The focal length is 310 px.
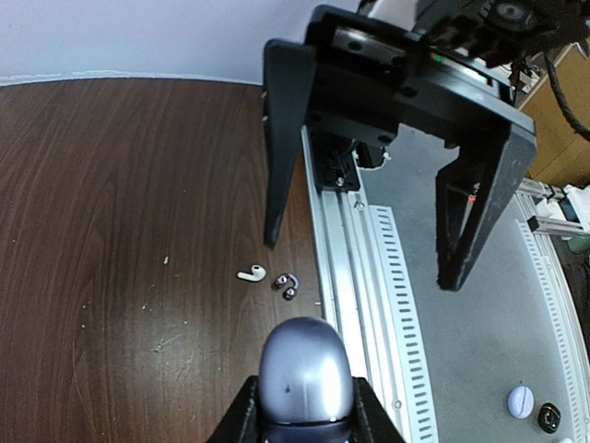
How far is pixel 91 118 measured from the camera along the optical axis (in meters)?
0.407

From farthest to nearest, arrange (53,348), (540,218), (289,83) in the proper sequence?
(540,218) > (53,348) > (289,83)

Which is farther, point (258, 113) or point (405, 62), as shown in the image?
point (258, 113)

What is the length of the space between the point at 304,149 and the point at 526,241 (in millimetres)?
489

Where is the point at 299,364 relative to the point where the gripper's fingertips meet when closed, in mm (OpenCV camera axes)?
(-2, -18, -17)

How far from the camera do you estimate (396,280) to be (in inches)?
15.77

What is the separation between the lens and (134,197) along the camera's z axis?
1.185 feet

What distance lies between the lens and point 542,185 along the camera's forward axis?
0.631 meters

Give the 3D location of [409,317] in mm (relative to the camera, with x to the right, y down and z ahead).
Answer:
(138, 112, 376)

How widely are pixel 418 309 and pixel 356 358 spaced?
0.381 feet

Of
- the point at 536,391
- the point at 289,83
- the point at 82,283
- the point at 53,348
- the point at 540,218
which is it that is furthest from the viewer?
the point at 540,218

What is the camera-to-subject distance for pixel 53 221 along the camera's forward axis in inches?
12.27

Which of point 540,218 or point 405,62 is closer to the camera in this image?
point 405,62

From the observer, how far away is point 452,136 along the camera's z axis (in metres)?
0.154

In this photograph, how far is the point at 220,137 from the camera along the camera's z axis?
45.1cm

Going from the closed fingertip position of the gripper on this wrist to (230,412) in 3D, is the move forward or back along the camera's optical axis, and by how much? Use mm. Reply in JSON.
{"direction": "back", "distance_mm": 23}

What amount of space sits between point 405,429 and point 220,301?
26.3 centimetres

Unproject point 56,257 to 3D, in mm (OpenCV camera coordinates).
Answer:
(-297, 32, 293)

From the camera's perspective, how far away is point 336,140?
0.461m

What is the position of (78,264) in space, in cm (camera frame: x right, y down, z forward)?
(-26.4, 3.9, 29.9)

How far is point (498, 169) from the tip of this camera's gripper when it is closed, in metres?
0.114

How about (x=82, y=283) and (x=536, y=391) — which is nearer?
(x=82, y=283)

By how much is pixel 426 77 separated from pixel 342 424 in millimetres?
121

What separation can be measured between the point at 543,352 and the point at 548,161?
2419mm

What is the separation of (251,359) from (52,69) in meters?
0.704

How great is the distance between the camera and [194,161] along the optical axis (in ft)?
1.363

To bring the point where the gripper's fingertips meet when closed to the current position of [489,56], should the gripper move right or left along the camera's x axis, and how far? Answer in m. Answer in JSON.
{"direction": "right", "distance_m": 0.062}
